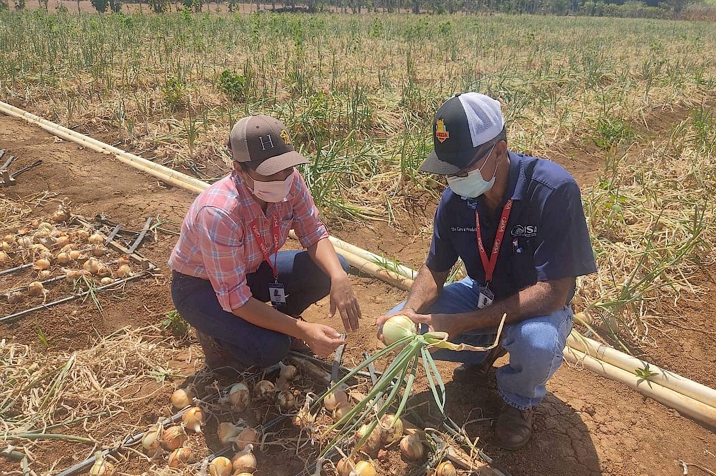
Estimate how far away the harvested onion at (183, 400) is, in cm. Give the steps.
Edges: (170, 398), (193, 398)
Actual size ~ 8.6 cm
Size in the image = 193 - 170 = 23 px
Focal length ~ 480 px
Depth = focal length * actual size / size in the image = 480 * 8.6 / 23 = 179.5 cm
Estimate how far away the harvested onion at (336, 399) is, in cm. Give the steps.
Edges: (323, 405), (345, 392)
Actual size ~ 9.8 cm
Size in the image = sqrt((345 - 323)**2 + (405 - 392)**2) = 26 px
Depth = focal length * actual size / size in the image = 480 * 9.8 / 26 = 180.9 cm
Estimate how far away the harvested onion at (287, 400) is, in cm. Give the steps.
Edges: (286, 390), (286, 411)
Actual size ~ 8.0 cm
Size in the image = 411 - 390 = 21 px
Depth = focal length * actual size / size in the image = 480 * 8.0 / 21 = 182.9 cm
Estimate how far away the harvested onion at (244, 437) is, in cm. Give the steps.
Edges: (233, 442), (257, 432)
Actual size ~ 9.1 cm
Size in the image = sqrt((257 - 233)**2 + (442 - 432)**2) = 26 px
Depth = focal length * actual size / size in the image = 480 * 9.1 / 26 = 168.0 cm
